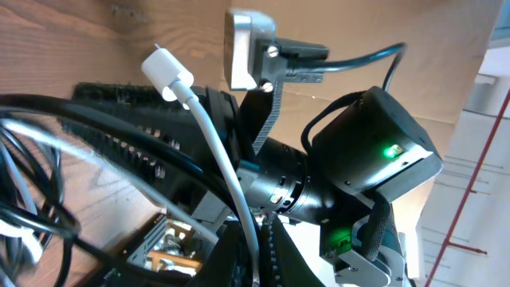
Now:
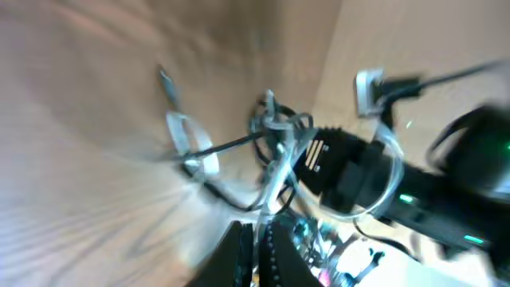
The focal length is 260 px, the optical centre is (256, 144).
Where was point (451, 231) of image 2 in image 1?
moved
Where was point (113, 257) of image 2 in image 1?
out of view
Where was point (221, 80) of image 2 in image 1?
[82, 56]
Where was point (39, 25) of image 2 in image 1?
out of view
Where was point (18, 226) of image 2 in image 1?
out of view
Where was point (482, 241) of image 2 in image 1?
moved
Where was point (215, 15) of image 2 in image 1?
out of view
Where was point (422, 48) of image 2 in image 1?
[308, 25]
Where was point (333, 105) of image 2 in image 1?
hidden
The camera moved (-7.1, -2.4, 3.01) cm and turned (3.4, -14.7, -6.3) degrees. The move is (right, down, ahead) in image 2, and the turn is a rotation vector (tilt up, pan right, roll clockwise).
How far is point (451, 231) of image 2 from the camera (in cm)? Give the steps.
Same point in image 1: it moved, so can't triangulate
Depth by eye ≈ 20.3 cm
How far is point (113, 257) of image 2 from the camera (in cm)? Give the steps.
Same point in image 1: out of view, so can't triangulate
Depth by eye ≈ 26.9 cm
